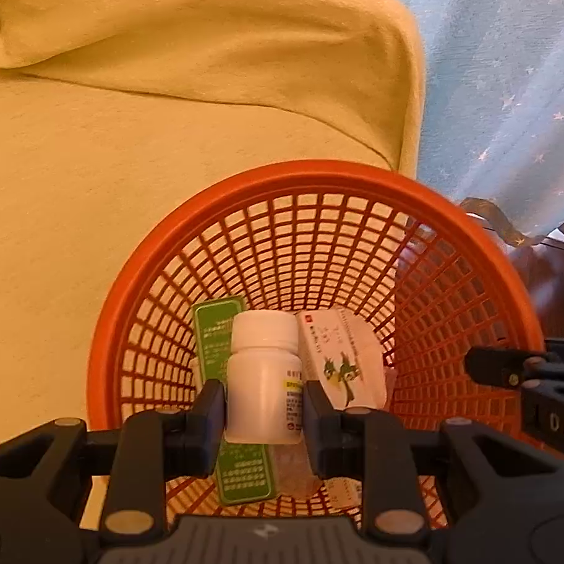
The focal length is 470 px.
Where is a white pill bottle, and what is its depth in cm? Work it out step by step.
Location: (265, 366)
Endpoints: (263, 443), (264, 310)
Apparent span = √((264 - 263)² + (443 - 310)²) = 133 px
Physical span ≈ 4.5 cm
Depth = focal length · physical span / apparent span = 470 · 4.5 / 133 = 15.9 cm
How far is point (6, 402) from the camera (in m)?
0.332
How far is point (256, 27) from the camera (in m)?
0.432
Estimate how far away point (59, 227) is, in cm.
41.0
